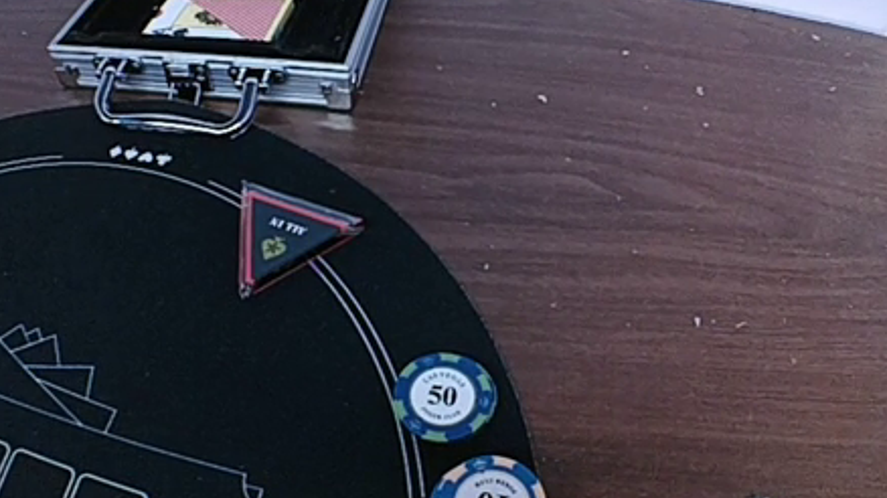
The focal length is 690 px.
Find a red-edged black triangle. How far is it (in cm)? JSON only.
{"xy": [288, 231], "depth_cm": 33.1}
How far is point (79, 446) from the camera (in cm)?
25.0
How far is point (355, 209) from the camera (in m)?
0.347
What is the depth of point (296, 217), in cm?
33.7
